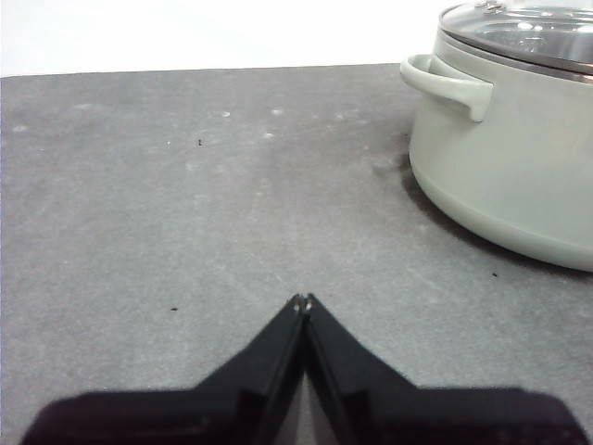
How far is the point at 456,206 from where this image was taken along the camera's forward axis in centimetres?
30.7

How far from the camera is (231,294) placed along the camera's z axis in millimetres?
276

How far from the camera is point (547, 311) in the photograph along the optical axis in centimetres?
26.7

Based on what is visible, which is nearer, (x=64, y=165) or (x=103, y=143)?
(x=64, y=165)

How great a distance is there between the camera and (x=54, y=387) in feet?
0.724

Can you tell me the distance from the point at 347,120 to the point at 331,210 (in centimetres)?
20.0

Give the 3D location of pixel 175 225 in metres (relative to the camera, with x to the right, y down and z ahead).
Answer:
(-0.102, 0.002, 0.336)

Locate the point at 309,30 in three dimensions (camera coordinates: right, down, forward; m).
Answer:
(0.009, -0.309, 0.676)

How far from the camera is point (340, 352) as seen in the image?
0.092 m

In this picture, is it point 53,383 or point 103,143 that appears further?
point 103,143

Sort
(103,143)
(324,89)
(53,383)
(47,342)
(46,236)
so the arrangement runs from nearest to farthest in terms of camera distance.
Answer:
(53,383), (47,342), (46,236), (103,143), (324,89)

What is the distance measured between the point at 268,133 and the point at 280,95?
0.420 ft

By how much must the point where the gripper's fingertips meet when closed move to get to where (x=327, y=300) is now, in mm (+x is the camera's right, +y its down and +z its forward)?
(16, 24, 140)

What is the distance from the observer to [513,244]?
0.286 metres

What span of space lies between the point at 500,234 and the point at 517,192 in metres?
0.034

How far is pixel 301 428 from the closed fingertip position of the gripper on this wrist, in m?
0.105

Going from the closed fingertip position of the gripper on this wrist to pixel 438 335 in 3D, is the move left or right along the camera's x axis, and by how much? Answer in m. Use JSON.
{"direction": "right", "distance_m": 0.081}

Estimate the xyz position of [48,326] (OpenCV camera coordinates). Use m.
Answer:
(-0.153, 0.062, 0.253)

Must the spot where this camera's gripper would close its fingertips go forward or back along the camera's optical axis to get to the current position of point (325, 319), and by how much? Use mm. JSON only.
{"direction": "back", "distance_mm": 21}

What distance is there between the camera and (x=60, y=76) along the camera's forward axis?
0.646 metres

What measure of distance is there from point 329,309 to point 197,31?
55.3 cm

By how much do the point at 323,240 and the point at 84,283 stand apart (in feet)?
0.554

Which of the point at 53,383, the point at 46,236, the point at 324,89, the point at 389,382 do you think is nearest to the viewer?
the point at 389,382

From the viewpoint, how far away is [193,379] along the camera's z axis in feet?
0.739

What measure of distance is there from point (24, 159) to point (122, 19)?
1.041 feet

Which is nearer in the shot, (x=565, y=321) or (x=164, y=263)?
(x=565, y=321)

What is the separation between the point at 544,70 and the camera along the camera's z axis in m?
0.234
